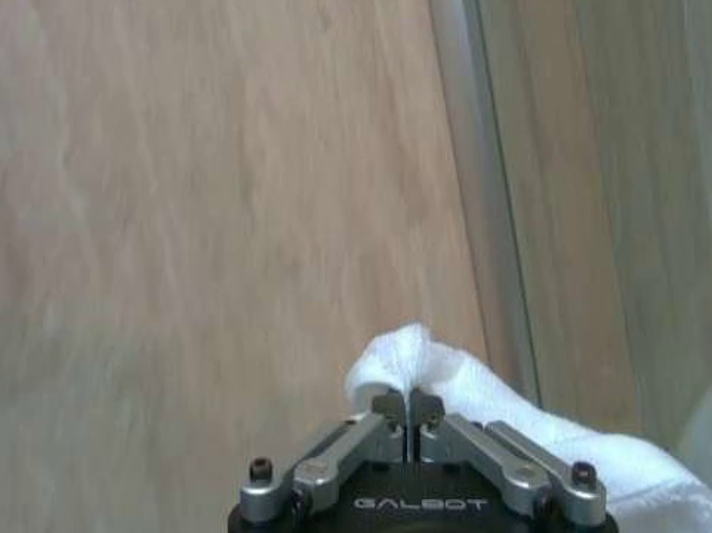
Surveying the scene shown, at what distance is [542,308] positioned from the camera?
1.647 ft

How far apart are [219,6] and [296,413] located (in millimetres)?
245

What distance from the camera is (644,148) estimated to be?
862 mm

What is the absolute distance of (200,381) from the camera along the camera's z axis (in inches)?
13.80

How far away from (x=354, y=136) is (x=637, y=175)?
641 millimetres

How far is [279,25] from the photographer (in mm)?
399

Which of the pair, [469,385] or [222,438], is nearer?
[469,385]

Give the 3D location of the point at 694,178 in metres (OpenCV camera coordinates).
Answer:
(0.741, -0.144, 1.009)

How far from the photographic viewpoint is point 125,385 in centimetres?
32.2

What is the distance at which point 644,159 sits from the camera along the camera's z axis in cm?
85.9

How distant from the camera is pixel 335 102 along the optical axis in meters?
0.43

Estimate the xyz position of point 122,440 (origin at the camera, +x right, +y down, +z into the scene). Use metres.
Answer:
(-0.149, 0.083, 0.319)

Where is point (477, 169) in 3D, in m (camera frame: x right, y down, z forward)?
(0.131, -0.079, 0.512)

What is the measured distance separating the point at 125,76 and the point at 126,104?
0.56 inches

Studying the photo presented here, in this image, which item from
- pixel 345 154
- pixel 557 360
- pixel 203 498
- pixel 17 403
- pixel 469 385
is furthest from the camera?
pixel 557 360

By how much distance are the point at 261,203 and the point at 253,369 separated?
0.10m

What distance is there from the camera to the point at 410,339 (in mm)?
216

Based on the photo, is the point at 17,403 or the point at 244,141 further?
the point at 244,141

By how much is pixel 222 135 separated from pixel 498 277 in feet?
1.00

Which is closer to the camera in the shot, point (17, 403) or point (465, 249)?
point (17, 403)

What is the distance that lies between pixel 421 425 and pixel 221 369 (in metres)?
0.21

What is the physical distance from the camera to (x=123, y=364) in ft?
1.05

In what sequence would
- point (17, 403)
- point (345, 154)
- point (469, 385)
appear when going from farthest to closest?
point (345, 154) > point (17, 403) > point (469, 385)
